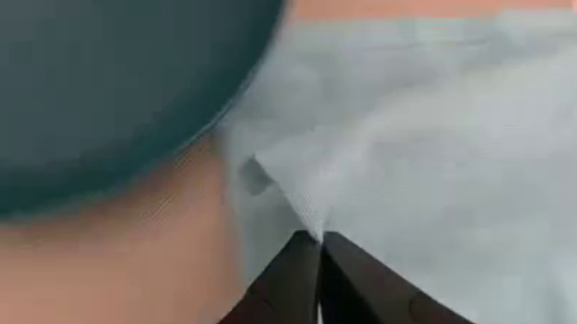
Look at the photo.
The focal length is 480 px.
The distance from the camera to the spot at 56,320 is 0.150 metres.
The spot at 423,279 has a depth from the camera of 0.172 metres.
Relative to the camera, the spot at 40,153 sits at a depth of 0.148 metres.
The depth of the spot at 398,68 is 0.191 metres.
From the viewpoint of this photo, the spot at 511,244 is 0.180 metres away.
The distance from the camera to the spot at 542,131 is 0.190 metres.
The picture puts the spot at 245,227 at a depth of 0.167 metres.
